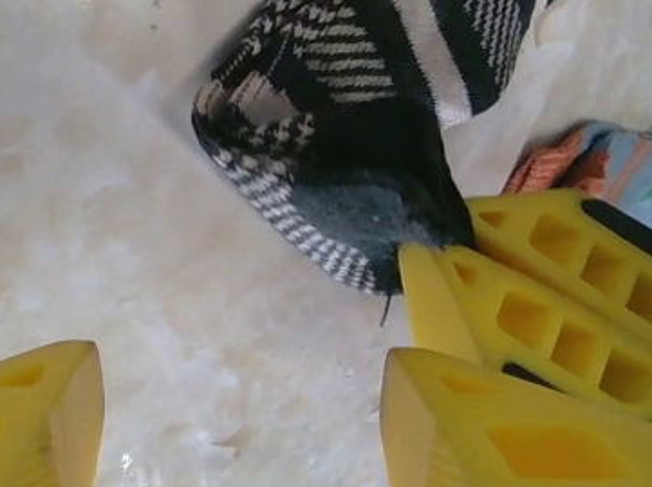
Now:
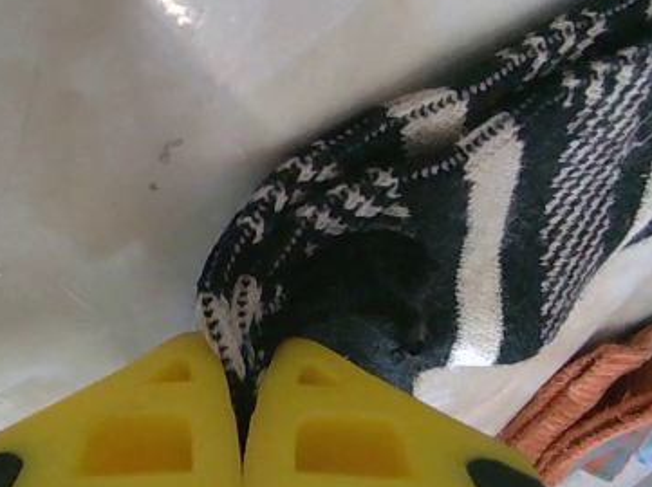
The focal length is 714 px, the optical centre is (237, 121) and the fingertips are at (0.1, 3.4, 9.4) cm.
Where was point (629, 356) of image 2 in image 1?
[556, 155]
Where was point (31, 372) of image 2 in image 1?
[104, 181]
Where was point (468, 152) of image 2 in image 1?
out of view
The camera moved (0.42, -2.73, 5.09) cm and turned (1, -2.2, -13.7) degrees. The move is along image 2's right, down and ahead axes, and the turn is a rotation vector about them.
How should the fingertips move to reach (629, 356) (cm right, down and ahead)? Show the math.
Match in image 1: (556, 155)
Lens distortion: small
Corrected for the turn = (556, 155) rotated by (-1, 2.2, 13.7) degrees = (571, 248)
Shift in y = 248 - 356 = -108 px
Pixels from centre = 248 - 121 = 127 px
Depth = (focal length * move down - pixels from centre * move ahead) / shift = (714 * (-2.73) - 127 * 5.09) / (-108) = (-1949.22 - 646.43) / (-108) = -2595.65 / (-108) = 24.0 cm
Right of the camera ≈ 13.3 cm
Down from the camera ≈ 8.0 cm
Offset = (right, down, depth) - fingertips = (13.3, 8.0, 24.0) - (0.1, 3.4, 9.4) = (13.2, 4.6, 14.6) cm
Between the fingers? no
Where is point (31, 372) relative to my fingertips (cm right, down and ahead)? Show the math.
Match in image 1: (104, 181)
Lens distortion: small
Corrected for the turn = (104, 181) rotated by (-1, 2.2, 13.7) degrees = (120, 163)
Shift in y = 163 - 372 = -209 px
Pixels from centre = 163 - 121 = 42 px
Depth = (focal length * move down - pixels from centre * move ahead) / shift = (714 * (-2.73) - 42 * 5.09) / (-209) = (-1949.22 - 213.78) / (-209) = -2163 / (-209) = 10.3 cm
Right of the camera = (x - centre x) * depth / focal length = (31 - 237) * 10.3 / 714 = -3.0 cm
Down from the camera = (y - centre y) * depth / focal length = (372 - 121) * 10.3 / 714 = 3.6 cm
Offset = (right, down, depth) - fingertips = (-3.0, 3.6, 10.3) - (0.1, 3.4, 9.4) = (-3.1, 0.2, 0.9) cm
Between the fingers? maybe
